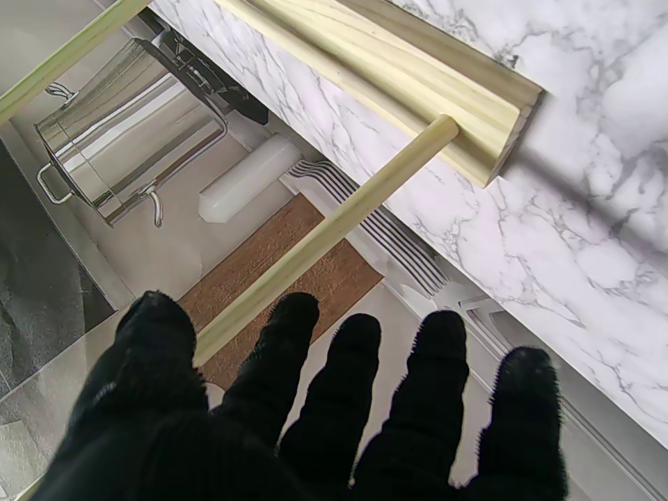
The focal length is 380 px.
Is the post at column 329, row 229 farther from the camera than point column 619, row 345? -> nope
What's the depth to point column 448, row 24? Answer in inches. Roughly is fine. -> ~8 inches
Length of the straight line joining the post at column 329, row 229 and point column 578, row 49? Answer in inches. Roughly is fine. -> ~5 inches
